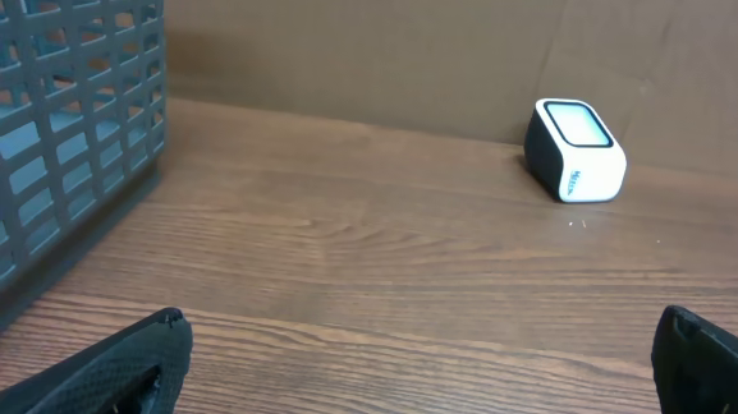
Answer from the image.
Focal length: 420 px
fingertips to the basket at pixel x=70, y=107 under 20 centimetres?
No.
Which way is the scanner at pixel x=577, y=168, left or right of the gripper jaws?
Right.
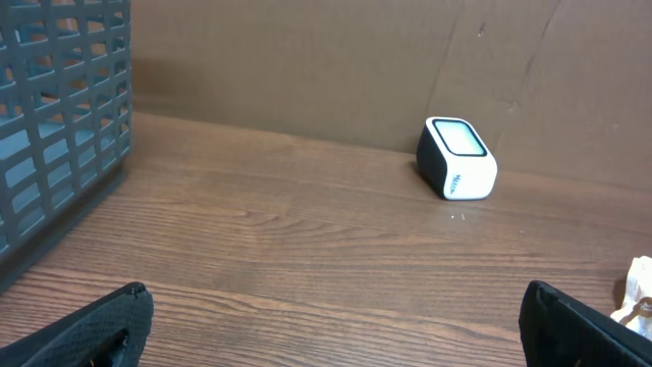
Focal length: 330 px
fingertips to the white scanner at pixel x=459, y=162 under 80 centimetres?
Yes.
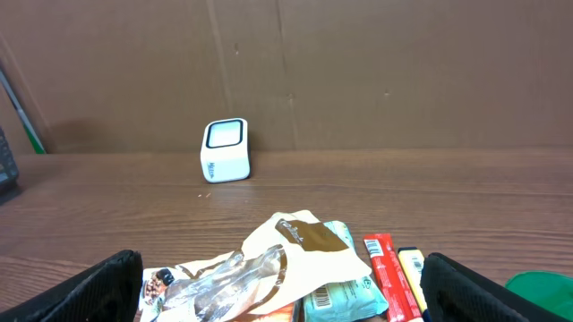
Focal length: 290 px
fingertips to the teal packet at pixel x=342, y=298 under 30 centimetres?
Yes.
